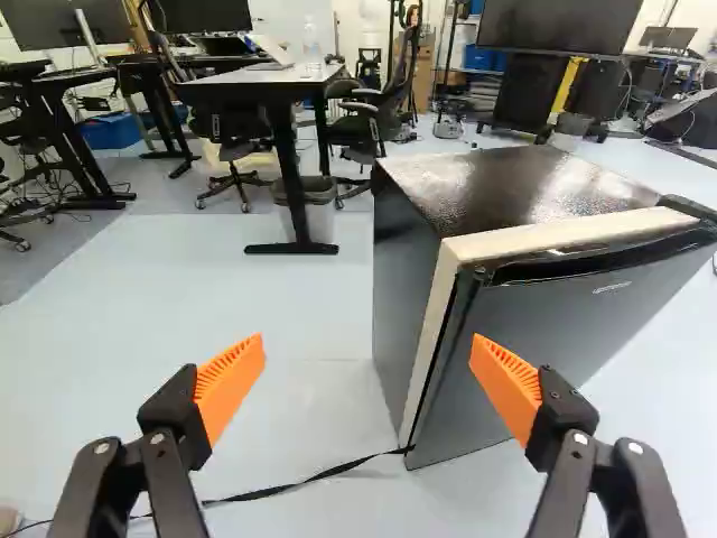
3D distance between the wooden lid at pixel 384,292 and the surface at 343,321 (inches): Wooden lid not visible.
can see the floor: 1.
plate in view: 0.
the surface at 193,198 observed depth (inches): 87.5
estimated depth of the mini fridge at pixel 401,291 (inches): 22.4
